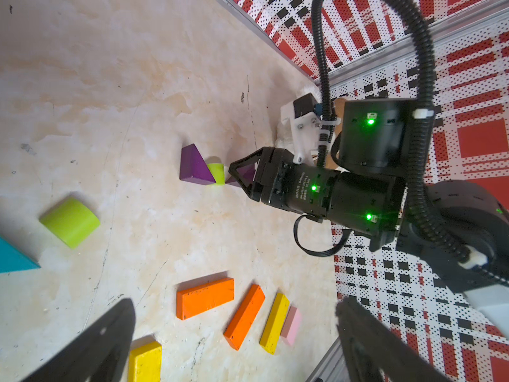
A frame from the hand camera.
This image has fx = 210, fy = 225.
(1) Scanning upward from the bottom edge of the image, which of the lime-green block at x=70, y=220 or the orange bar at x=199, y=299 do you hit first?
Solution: the orange bar
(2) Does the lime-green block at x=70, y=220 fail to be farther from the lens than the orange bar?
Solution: yes
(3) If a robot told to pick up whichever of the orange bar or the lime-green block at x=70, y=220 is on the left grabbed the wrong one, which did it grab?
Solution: the orange bar
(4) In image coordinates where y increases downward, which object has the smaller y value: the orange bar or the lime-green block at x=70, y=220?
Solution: the lime-green block
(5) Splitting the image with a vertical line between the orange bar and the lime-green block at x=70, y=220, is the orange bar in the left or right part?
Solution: right
